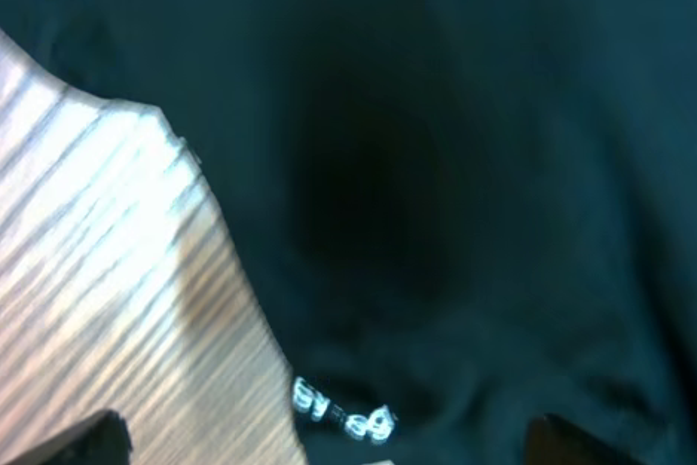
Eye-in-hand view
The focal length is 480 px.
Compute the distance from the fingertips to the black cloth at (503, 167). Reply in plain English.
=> Straight-line range from the fingertips to the black cloth: 10.1 cm.
